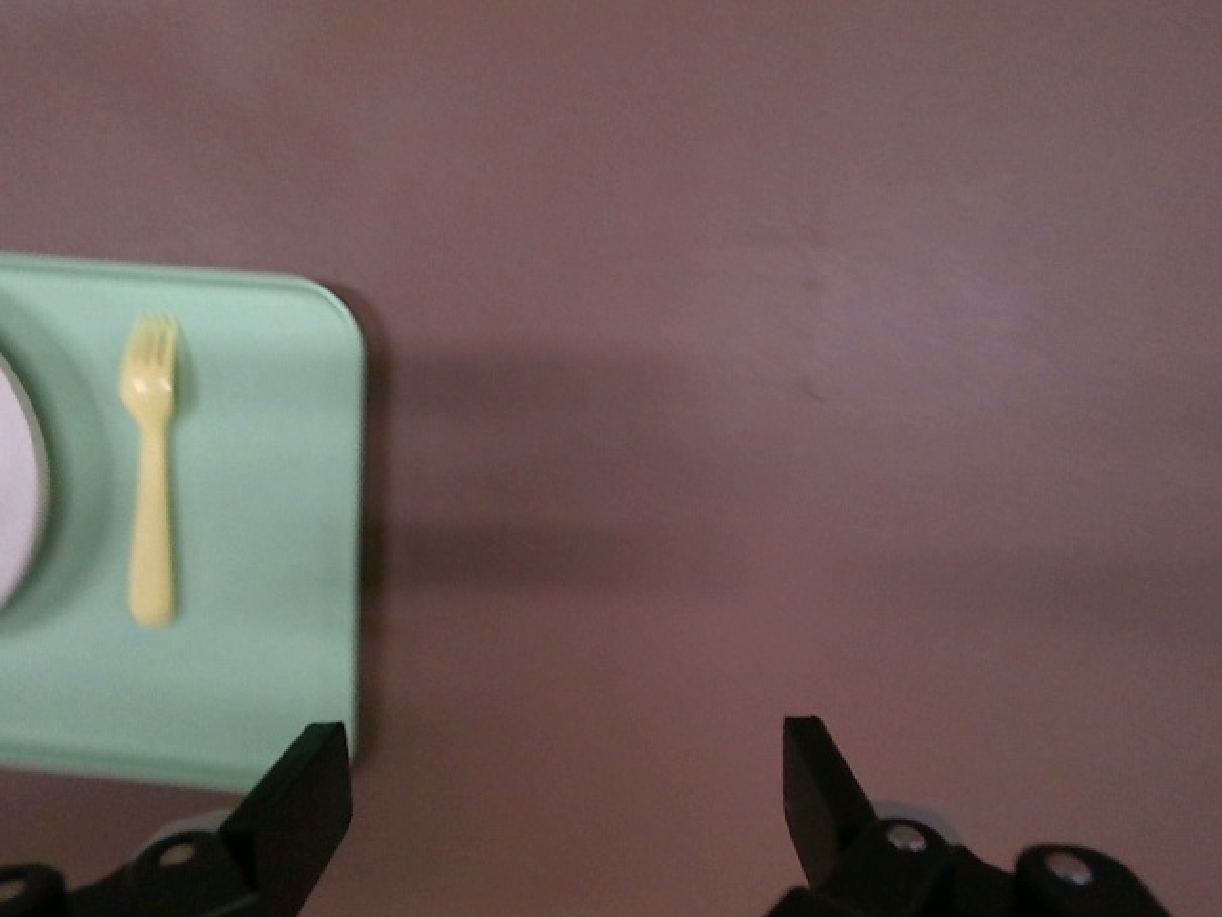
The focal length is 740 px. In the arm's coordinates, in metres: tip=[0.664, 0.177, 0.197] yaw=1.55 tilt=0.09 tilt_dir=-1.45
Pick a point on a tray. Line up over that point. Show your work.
Tray: pixel (251, 574)
Going straight down, the gripper lands at: (626, 529)
Offset right in the image ≈ -0.197 m
Offset up in the image ≈ -0.025 m
Image right, in the arm's axes = (cos(yaw), sin(yaw)) = (cos(1.55), sin(1.55)) = (0.021, 1.000)
Image up, in the arm's axes = (-sin(yaw), cos(yaw)) = (-1.000, 0.021)
Move = offset right × image right + offset up × image up = -0.197 × (0.021, 1.000) + (-0.025) × (-1.000, 0.021) = (0.021, -0.198) m
New position = tip + move = (0.664, 0.177) + (0.021, -0.198) = (0.685, -0.021) m
Distance to move = √(0.021² + (-0.198)²) = 0.199 m
Lined up to begin with (within 0.02 m)? 0.199 ≥ 0.02, so no
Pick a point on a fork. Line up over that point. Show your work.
Fork: pixel (149, 469)
Going straight down, the gripper lands at: (626, 529)
Offset right in the image ≈ -0.244 m
Offset up in the image ≈ 0.032 m
Image right, in the arm's axes = (cos(yaw), sin(yaw)) = (cos(1.55), sin(1.55)) = (0.021, 1.000)
Image up, in the arm's axes = (-sin(yaw), cos(yaw)) = (-1.000, 0.021)
Move = offset right × image right + offset up × image up = -0.244 × (0.021, 1.000) + 0.032 × (-1.000, 0.021) = (-0.037, -0.243) m
New position = tip + move = (0.664, 0.177) + (-0.037, -0.243) = (0.627, -0.066) m
Distance to move = √((-0.037)² + (-0.243)²) = 0.246 m
Lined up to begin with (within 0.02 m)? 0.246 ≥ 0.02, so no
